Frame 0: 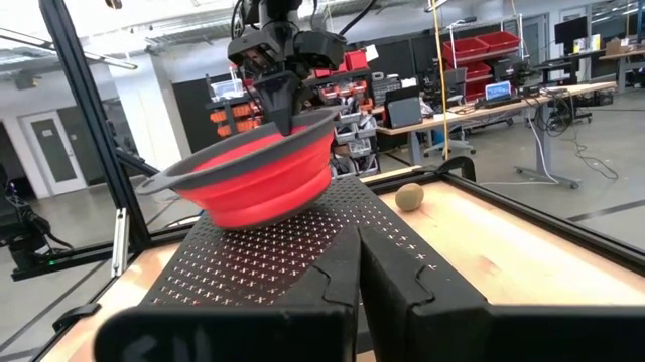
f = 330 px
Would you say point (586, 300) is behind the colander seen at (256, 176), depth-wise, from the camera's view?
yes
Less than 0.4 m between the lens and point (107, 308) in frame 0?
no
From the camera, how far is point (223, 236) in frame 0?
0.335 m
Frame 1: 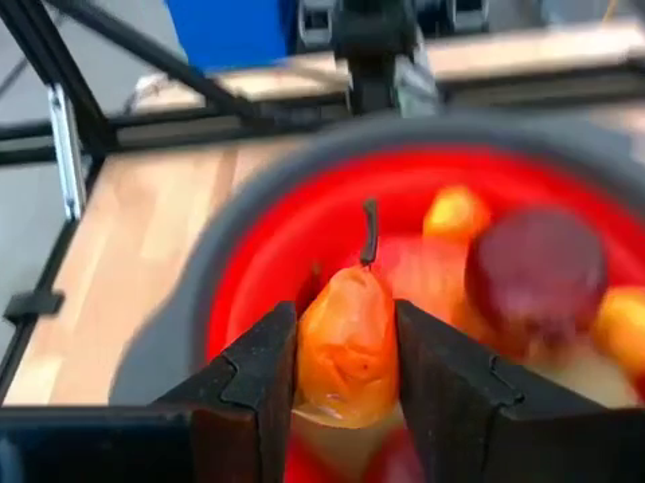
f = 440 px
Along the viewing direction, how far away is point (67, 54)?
0.472 m
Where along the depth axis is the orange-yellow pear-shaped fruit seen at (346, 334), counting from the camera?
0.096 m
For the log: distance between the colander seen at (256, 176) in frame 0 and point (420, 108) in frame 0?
2.238 m
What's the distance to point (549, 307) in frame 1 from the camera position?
0.140 m
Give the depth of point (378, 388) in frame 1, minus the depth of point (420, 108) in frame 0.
-2.217 m
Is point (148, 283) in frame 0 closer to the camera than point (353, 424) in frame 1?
no
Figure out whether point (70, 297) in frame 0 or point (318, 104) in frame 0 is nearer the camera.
point (318, 104) in frame 0
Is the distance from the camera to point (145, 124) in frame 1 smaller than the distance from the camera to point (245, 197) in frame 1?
no
